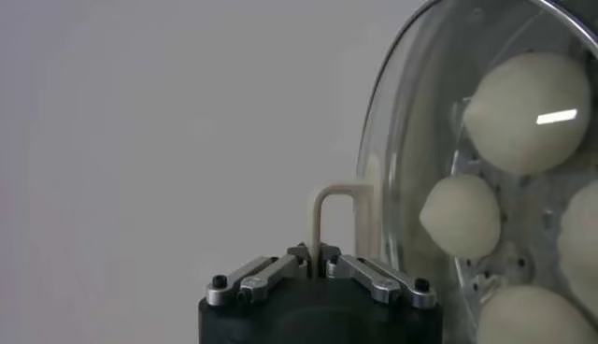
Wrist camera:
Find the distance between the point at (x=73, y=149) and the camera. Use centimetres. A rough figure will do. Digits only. 51
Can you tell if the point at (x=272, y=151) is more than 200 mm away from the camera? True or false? True.
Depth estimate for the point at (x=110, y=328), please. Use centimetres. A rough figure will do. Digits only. 53
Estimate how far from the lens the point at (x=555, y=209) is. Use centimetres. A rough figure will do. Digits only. 20
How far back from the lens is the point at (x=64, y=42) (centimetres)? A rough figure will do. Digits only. 50
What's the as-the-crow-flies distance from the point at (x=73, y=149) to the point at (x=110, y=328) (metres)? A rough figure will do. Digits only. 0.32
